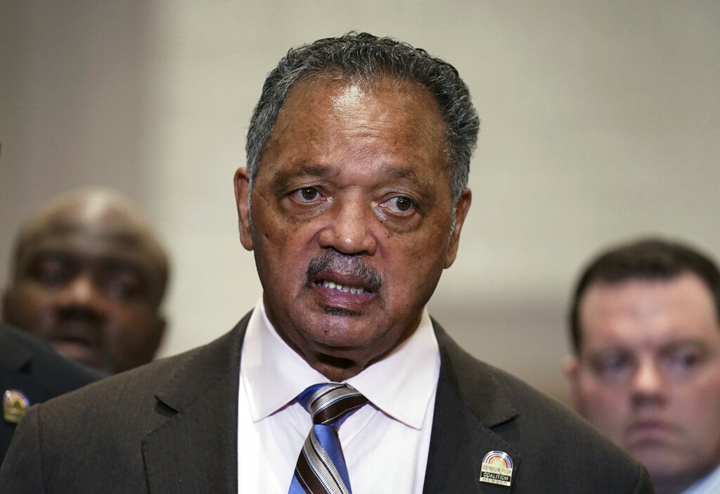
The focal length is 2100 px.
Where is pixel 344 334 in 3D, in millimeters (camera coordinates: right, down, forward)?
(-36, 200, 4828)

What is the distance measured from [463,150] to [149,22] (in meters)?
8.47

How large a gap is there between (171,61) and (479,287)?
2487mm

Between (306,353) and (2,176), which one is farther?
(2,176)

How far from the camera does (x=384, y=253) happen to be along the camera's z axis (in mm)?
4895

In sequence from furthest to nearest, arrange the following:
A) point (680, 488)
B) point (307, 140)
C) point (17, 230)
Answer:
point (17, 230) → point (680, 488) → point (307, 140)

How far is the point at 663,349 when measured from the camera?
7980mm

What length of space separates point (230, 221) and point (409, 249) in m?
8.50

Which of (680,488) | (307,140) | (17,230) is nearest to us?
(307,140)

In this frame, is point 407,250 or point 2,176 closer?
point 407,250

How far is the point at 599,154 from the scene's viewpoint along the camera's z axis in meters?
14.1

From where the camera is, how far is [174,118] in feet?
44.7

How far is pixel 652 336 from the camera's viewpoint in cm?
798

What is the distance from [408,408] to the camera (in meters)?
5.21

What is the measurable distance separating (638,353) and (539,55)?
20.8 ft

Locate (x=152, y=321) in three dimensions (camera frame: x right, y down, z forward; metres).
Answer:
(-0.86, 0.31, 8.77)

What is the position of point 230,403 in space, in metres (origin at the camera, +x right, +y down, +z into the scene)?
(-0.31, 0.38, 5.13)

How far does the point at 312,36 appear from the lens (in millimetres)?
13492

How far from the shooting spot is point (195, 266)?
1337 cm

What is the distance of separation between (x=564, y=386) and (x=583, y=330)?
17.8 ft

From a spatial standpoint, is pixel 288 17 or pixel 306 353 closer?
pixel 306 353

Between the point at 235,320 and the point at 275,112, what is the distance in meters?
8.11

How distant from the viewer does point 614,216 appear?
46.1 feet
